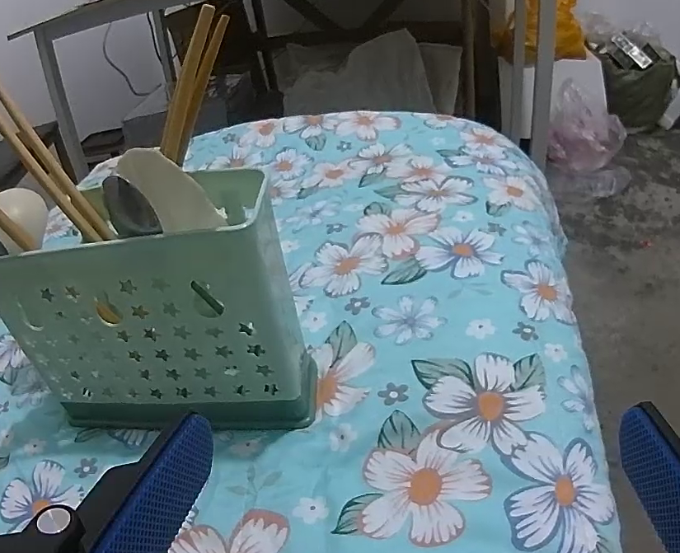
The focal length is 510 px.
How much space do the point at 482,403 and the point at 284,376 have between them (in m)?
0.11

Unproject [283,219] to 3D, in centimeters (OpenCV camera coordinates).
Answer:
(-5.3, -5.2, 46.8)

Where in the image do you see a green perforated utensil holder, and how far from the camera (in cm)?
(158, 318), 25.0 cm

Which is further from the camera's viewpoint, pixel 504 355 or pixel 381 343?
pixel 381 343

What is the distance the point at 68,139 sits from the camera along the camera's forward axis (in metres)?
1.13

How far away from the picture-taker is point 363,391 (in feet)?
0.99

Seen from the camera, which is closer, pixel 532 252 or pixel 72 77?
pixel 532 252

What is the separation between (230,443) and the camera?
288 mm

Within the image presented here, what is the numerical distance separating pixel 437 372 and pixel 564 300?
12.8 centimetres

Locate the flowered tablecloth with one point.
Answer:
[447,458]

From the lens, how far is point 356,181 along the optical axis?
50.6cm

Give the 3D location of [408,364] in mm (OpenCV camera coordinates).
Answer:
(42, 55, 312)

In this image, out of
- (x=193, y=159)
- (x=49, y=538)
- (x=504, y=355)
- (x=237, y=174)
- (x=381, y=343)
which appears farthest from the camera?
(x=193, y=159)

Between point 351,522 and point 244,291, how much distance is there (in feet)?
0.42

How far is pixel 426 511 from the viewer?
23.4 centimetres

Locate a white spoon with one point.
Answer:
(14, 215)

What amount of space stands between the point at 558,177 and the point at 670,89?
736 mm

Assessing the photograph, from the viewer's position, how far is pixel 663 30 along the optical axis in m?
1.65

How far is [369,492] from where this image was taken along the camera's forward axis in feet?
0.82

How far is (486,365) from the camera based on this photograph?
11.73 inches
